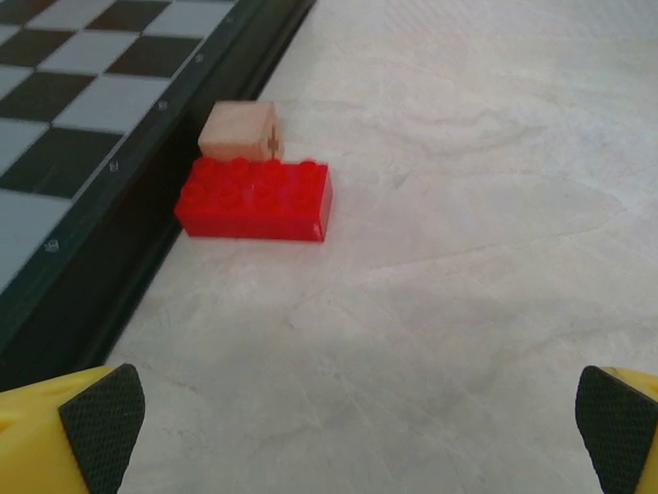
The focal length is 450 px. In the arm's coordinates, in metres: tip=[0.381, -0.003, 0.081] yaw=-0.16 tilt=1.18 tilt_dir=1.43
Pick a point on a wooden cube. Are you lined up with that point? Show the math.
Wooden cube: at (240, 128)
Where the gripper would land if it went straight down: (367, 467)
Gap right in the picture ≈ -0.055 m
Gap up in the picture ≈ 0.134 m
Picture right, in the arm's axes = (cos(yaw), sin(yaw)) = (cos(-0.16), sin(-0.16)) = (0.987, -0.159)
Picture up, in the arm's axes = (-sin(yaw), cos(yaw)) = (0.159, 0.987)
Move = gap right × picture right + gap up × picture up = -0.055 × (0.987, -0.159) + 0.134 × (0.159, 0.987) = (-0.033, 0.141) m
Target = tip + move = (0.381, -0.003) + (-0.033, 0.141) = (0.348, 0.138) m
Distance to move = √((-0.033)² + 0.141²) = 0.145 m
Lined up (within 0.02 m)? 0.145 ≥ 0.02, so no
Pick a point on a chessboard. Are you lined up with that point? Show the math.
Chessboard: at (121, 41)
Where the gripper would land if it went straight down: (367, 467)
Gap right in the picture ≈ -0.130 m
Gap up in the picture ≈ 0.201 m
Picture right, in the arm's axes = (cos(yaw), sin(yaw)) = (cos(-0.16), sin(-0.16)) = (0.987, -0.159)
Picture up, in the arm's axes = (-sin(yaw), cos(yaw)) = (0.159, 0.987)
Move = gap right × picture right + gap up × picture up = -0.130 × (0.987, -0.159) + 0.201 × (0.159, 0.987) = (-0.096, 0.219) m
Target = tip + move = (0.381, -0.003) + (-0.096, 0.219) = (0.285, 0.216) m
Distance to move = √((-0.096)² + 0.219²) = 0.239 m
Lined up (within 0.02 m)? 0.239 ≥ 0.02, so no
